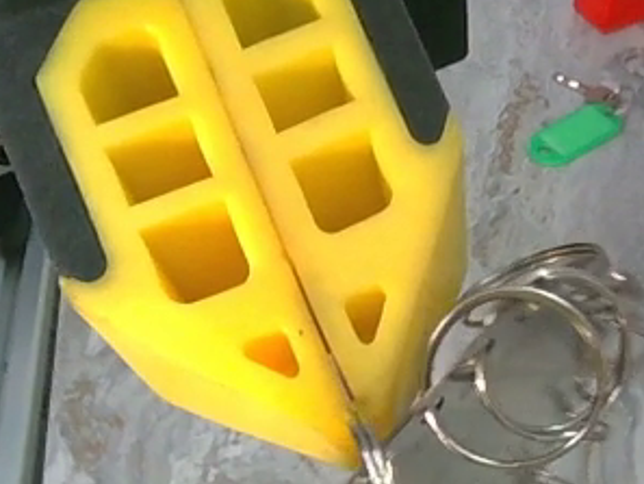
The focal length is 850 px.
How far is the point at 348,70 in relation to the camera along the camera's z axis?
0.105m

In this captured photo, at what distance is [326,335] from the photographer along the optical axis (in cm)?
9.8

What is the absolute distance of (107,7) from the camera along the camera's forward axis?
0.109 meters

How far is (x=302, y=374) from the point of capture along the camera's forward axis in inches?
3.83

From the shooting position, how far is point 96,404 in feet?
1.020

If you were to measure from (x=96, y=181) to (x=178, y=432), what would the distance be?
210 mm

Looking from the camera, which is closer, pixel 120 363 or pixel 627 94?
pixel 120 363

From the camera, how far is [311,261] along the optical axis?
10.0 cm

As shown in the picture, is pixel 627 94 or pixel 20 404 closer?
pixel 20 404

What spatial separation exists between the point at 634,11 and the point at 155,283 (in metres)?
0.383

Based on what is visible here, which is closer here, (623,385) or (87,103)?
(87,103)

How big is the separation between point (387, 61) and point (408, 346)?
0.116 feet

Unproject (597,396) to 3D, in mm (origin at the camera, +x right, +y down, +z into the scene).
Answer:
(92, 51, 274)

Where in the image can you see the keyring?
[530, 354]

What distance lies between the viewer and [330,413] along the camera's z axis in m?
0.096

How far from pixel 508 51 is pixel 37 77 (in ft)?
1.141

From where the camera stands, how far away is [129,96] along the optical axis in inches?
4.44

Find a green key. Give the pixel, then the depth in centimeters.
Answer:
(573, 135), 36.8 centimeters

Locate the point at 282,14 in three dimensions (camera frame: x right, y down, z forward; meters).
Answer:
(-0.005, -0.030, 0.112)
